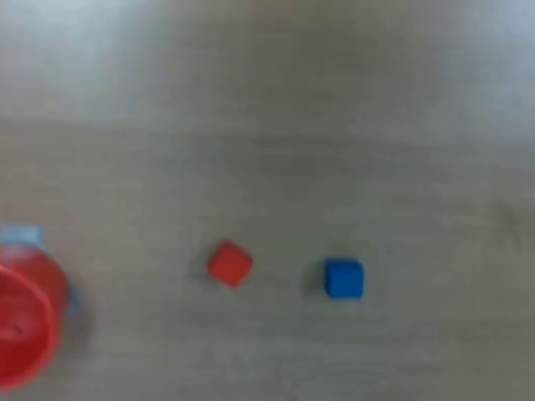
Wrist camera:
If this photo were rotated 90 degrees clockwise, would the blue cube at 343,272 be above or below the red cube at 228,266?
Answer: Below.
If the blue cube at 343,272 started tipping sideways toward the red cube at 228,266, which side of the blue cube at 343,272, right or left as the camera sees it, would need a brace?
Answer: Left.
